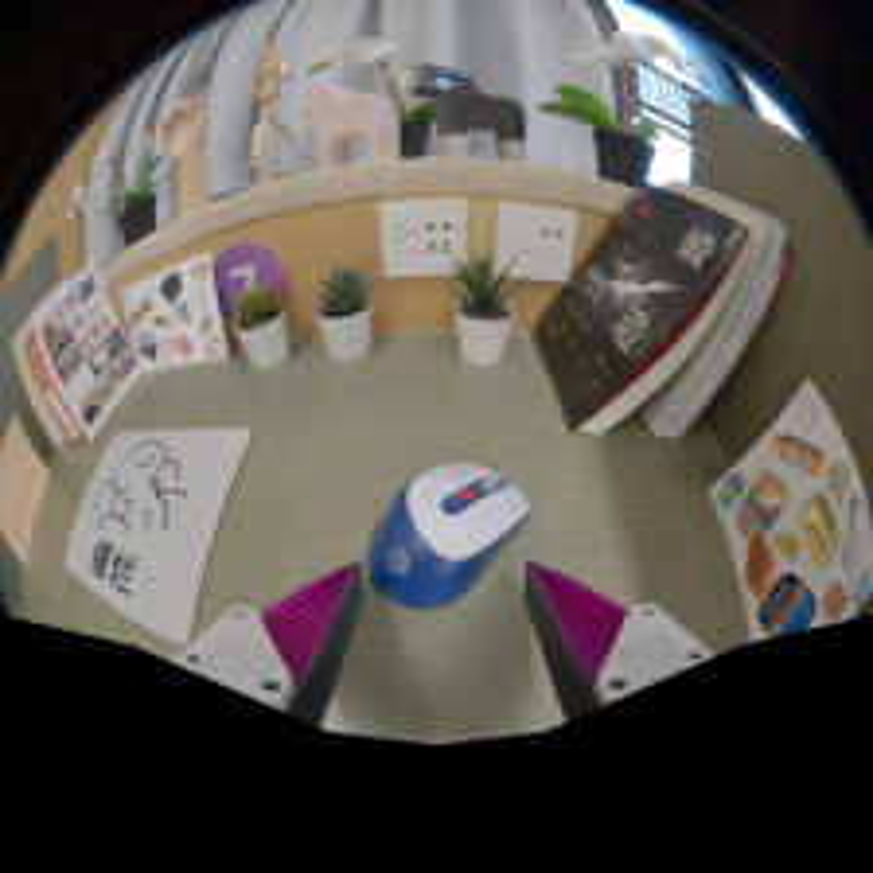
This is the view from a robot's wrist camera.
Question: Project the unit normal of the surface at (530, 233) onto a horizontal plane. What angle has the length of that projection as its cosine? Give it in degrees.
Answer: around 2 degrees

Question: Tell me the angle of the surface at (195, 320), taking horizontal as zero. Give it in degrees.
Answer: around 79 degrees

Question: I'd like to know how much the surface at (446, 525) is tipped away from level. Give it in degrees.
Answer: around 13 degrees

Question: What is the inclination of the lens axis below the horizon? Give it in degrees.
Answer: around 47 degrees

